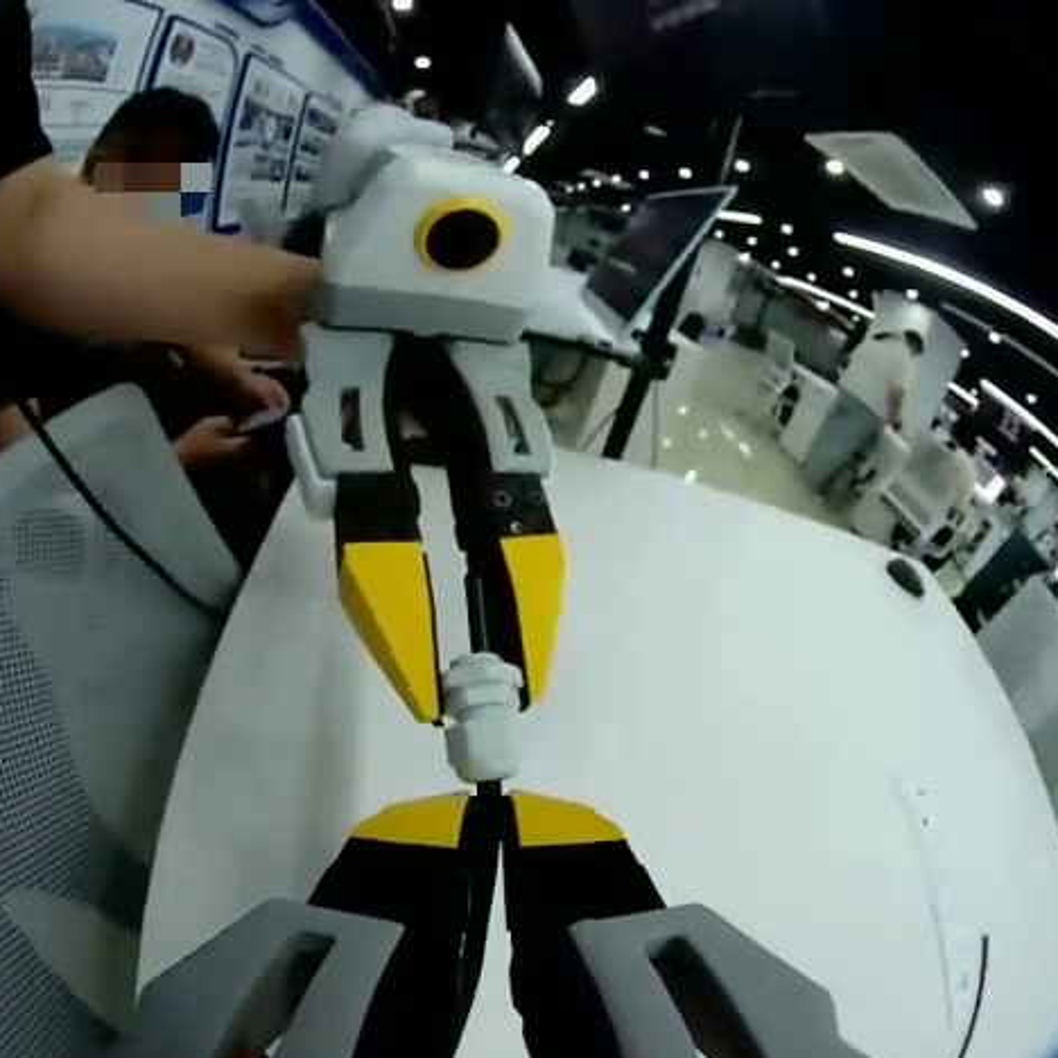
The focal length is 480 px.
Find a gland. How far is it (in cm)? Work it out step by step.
Pixel: (484, 690)
Opposite edges: (444, 717), (518, 717)
Span in pixels = 518 − 444 = 74 px
Real span ≈ 1.8 cm
Depth = focal length × real span ÷ span in pixels = 480 × 1.8 ÷ 74 = 11.7 cm
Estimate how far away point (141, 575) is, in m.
0.23
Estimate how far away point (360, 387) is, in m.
0.14
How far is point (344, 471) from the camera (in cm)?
13.1
